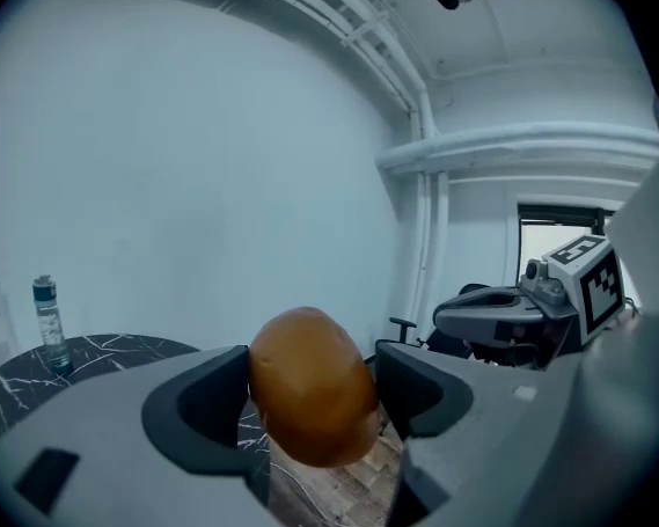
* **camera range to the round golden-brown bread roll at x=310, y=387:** 2.7 in.
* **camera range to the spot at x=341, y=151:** 45.2 in.
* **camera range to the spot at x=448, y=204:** 57.2 in.
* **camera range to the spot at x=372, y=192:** 57.1 in.
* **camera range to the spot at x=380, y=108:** 58.6 in.
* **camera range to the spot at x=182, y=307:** 23.3 in.
